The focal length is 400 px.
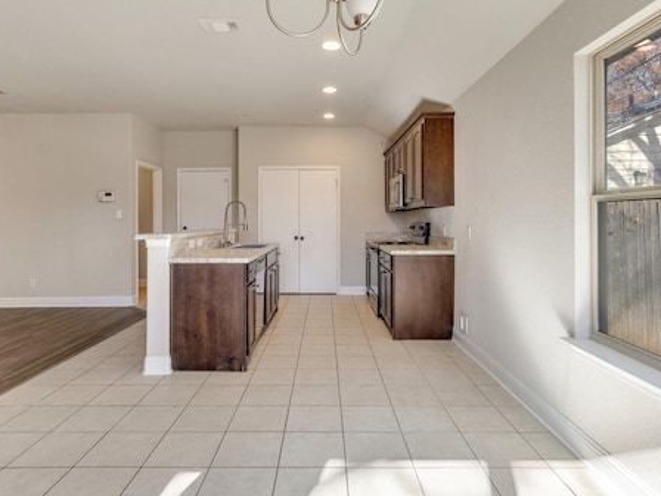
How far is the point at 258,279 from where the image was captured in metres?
4.10

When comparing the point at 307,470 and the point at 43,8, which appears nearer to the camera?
the point at 307,470

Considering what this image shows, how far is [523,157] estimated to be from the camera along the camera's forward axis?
2.67m

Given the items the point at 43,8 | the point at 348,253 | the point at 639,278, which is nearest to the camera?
the point at 639,278

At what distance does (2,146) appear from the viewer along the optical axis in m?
5.27

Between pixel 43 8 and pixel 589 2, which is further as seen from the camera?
pixel 43 8

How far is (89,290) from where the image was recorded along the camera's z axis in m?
5.48

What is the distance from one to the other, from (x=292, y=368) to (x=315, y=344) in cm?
64

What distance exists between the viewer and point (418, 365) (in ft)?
11.1

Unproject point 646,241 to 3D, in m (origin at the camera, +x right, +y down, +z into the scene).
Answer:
(1.38, -0.04, 1.83)

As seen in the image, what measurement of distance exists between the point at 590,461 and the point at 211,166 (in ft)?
19.5

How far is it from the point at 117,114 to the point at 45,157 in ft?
3.84

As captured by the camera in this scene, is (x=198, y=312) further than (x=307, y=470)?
Yes

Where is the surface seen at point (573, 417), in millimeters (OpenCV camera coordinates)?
(1232, 853, 2187)

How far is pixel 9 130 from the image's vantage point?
5.25 metres

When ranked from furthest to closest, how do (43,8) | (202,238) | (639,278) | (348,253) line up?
(348,253) → (202,238) → (43,8) → (639,278)

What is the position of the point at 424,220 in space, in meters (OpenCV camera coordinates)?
(1.23, -0.38, 5.44)

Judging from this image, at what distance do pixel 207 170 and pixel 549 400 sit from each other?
5642 mm

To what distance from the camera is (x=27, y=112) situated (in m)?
5.21

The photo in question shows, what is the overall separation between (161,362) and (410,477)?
6.90 feet

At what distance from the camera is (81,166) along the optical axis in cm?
535

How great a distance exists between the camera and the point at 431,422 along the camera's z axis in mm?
2433

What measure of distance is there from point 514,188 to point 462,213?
43.0 inches
